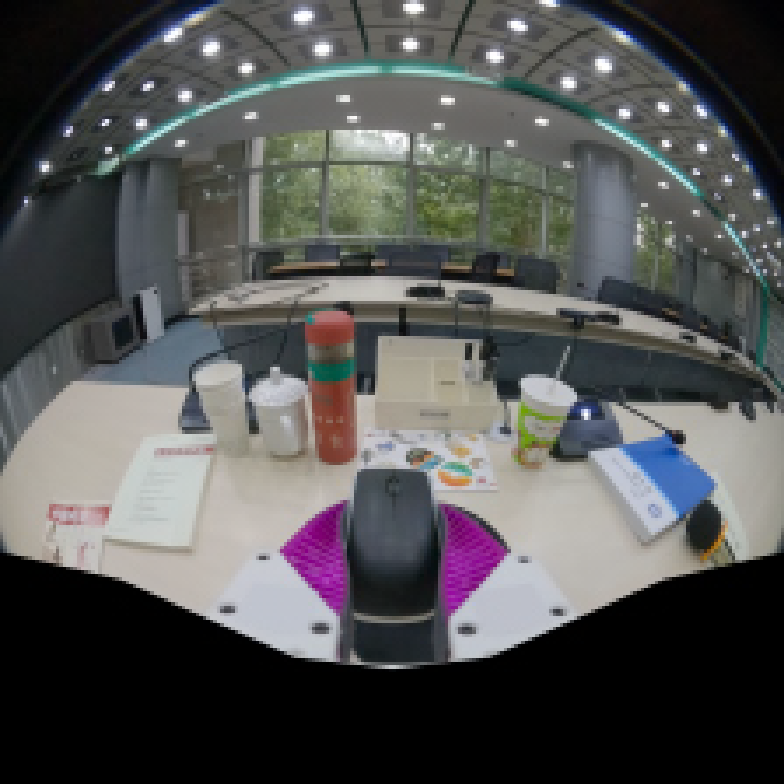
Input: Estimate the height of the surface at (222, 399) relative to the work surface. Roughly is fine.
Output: 113 millimeters
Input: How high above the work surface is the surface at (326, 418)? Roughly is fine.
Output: 88 millimeters
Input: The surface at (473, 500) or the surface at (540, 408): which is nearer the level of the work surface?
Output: the surface at (473, 500)
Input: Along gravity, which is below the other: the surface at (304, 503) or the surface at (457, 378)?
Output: the surface at (304, 503)
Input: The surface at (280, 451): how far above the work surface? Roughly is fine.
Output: 20 millimeters
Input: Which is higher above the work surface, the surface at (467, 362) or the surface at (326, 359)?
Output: the surface at (326, 359)
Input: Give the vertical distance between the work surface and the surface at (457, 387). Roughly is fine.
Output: 67 millimeters
